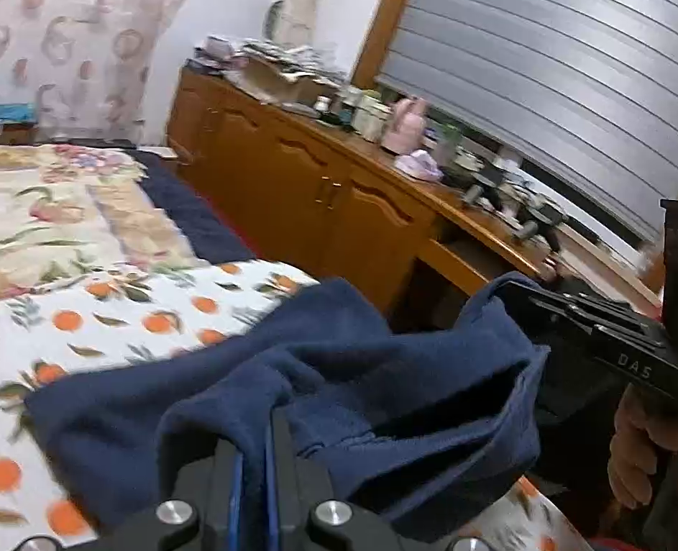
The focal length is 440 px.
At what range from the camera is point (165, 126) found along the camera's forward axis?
210.8 cm

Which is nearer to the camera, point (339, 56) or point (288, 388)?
point (288, 388)

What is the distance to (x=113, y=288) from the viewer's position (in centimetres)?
31.5

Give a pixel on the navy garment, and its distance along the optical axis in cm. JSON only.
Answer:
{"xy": [334, 409], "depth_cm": 13.7}

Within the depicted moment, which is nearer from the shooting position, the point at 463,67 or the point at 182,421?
the point at 182,421

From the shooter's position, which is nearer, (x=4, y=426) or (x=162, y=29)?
(x=4, y=426)

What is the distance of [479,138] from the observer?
5.457ft

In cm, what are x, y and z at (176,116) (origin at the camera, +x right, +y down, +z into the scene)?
(-80.7, -83.9, 207.6)

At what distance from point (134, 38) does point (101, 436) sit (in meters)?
2.052

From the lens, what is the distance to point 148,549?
0.058m

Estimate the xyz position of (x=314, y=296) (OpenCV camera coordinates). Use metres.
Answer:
(-0.019, 0.016, 0.344)

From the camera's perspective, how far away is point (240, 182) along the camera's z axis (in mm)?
1819

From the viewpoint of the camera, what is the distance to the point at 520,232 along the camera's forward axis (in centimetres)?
122.7

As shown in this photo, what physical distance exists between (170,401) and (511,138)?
5.481 feet

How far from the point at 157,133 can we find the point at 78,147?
989mm

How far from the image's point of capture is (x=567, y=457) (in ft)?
2.287

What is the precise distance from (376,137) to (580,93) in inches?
33.03

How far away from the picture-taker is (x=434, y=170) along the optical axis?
4.746 feet
